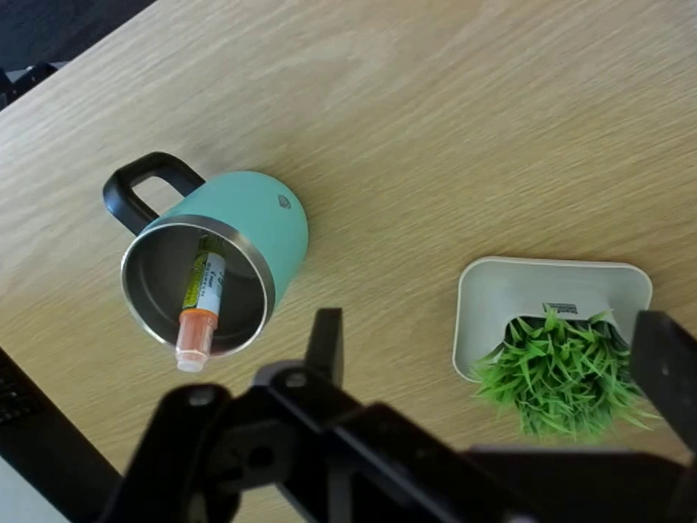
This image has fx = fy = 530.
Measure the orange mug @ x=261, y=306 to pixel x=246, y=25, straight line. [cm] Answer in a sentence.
This image doesn't seem to have an orange mug in it.
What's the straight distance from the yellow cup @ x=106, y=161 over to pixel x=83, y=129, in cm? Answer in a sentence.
I'd need a view that shows the yellow cup, and this one doesn't.
Point to the black-handled turquoise metal mug.
x=268, y=218
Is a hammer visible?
no
Pixel x=74, y=278 further away than the pale wood-grained counter @ x=398, y=146?
yes
Please compute the straight-line distance between the green-and-white labelled marker @ x=203, y=288 and pixel x=183, y=283. [cm] Tell me briefly.
Roughly 2.2 cm in a straight line.
